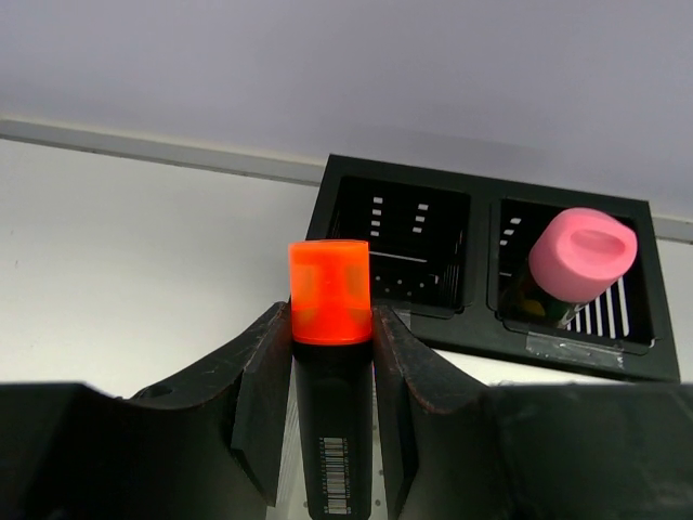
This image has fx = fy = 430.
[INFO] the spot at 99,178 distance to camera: 0.412 m.
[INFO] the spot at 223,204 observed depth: 0.398 m.
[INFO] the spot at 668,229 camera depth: 0.394 m.
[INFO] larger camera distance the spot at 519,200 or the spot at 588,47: The spot at 588,47.
